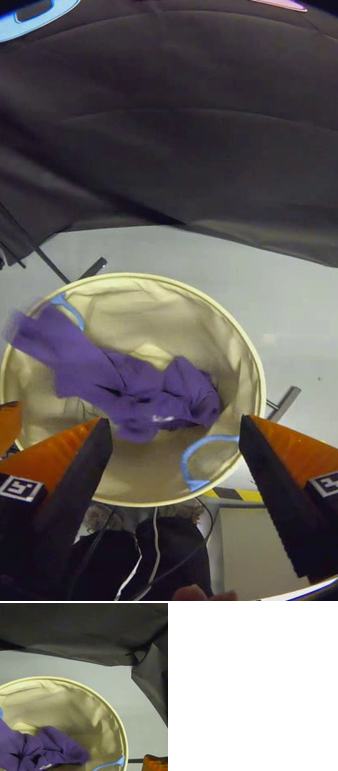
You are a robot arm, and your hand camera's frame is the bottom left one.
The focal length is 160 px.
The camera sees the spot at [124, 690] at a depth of 105.6 centimeters.
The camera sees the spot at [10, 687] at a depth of 32.1 centimeters.
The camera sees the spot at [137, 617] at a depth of 77.7 centimeters.
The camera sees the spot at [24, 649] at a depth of 93.9 centimeters.
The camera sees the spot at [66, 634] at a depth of 82.5 centimeters.
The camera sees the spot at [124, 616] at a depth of 75.9 centimeters.
